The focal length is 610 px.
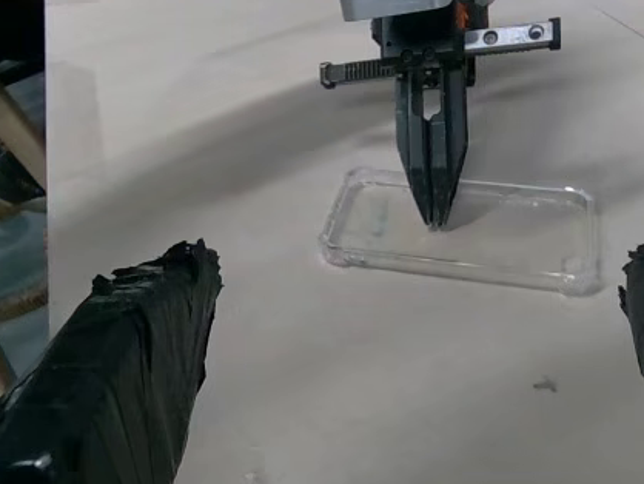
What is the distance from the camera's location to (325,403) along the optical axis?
0.229 metres

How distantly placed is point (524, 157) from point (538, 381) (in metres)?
0.125

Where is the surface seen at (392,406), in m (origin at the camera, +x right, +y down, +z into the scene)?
(0.026, 0.061, 0.225)

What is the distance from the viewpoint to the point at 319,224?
0.973ft

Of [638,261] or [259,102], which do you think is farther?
[259,102]

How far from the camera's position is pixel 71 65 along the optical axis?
43.9cm

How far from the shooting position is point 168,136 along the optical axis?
36.7 cm

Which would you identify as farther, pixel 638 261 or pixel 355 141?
pixel 355 141

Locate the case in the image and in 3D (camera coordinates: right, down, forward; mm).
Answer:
(518, 233), at (89, -4, 271)

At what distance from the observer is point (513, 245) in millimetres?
267

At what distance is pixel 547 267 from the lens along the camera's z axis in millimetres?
257

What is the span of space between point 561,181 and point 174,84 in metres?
0.256

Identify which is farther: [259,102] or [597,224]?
[259,102]

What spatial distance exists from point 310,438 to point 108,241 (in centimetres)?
15.7

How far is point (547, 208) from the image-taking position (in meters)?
0.277

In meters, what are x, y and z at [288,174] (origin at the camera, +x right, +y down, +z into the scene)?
(-0.017, -0.036, 0.326)

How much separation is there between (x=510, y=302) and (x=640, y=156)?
0.115 metres

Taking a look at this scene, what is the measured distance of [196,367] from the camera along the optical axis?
0.097 m
